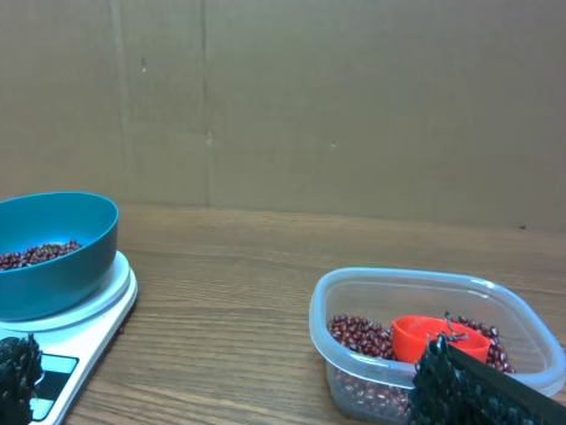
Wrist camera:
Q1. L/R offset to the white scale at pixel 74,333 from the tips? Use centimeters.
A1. left 14.1 cm

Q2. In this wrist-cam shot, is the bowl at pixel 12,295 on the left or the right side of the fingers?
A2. left

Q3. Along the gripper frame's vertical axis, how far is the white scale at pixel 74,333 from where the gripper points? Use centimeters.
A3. down 16.8 cm

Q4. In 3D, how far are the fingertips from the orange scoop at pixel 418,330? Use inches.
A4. 10.3 in

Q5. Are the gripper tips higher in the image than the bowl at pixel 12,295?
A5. no

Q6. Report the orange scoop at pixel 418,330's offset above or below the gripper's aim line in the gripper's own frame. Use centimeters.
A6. down 13.7 cm

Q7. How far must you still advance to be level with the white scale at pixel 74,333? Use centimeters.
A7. 19.9 cm

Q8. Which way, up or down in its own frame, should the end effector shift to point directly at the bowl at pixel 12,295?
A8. down

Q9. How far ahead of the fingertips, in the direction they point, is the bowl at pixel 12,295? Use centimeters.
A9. 18.2 cm

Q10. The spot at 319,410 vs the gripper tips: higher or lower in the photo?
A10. lower

